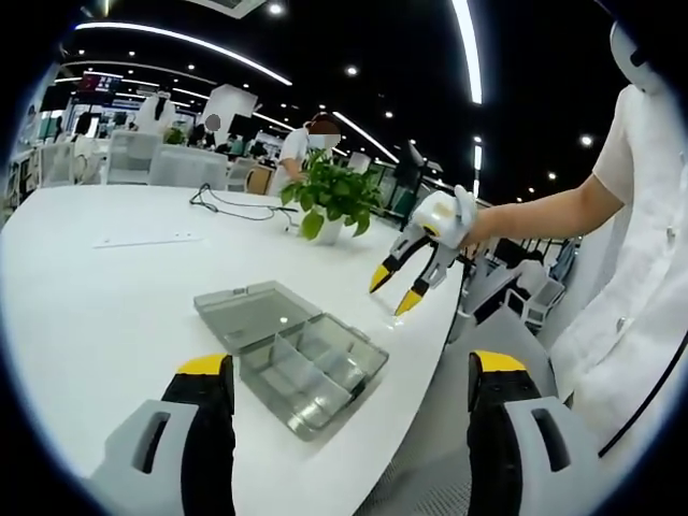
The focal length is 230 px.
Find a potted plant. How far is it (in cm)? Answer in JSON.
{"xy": [335, 196], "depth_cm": 70.3}
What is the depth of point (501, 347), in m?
0.273
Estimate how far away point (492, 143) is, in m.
3.321
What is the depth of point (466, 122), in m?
3.170
